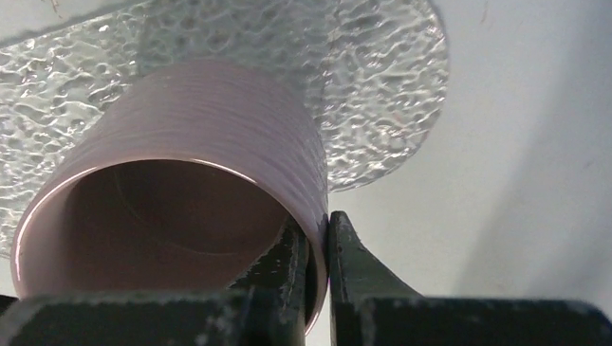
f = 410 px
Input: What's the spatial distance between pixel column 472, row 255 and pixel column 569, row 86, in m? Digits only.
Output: 0.111
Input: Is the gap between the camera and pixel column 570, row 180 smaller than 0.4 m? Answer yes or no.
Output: Yes
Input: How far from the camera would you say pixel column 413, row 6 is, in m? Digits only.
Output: 0.188
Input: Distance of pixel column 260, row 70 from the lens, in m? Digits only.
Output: 0.202
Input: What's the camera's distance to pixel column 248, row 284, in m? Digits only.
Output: 0.082
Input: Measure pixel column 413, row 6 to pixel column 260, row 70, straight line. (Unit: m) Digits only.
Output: 0.079
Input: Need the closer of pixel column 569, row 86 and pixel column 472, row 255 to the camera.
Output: pixel column 569, row 86
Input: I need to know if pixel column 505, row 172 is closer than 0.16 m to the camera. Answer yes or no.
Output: No
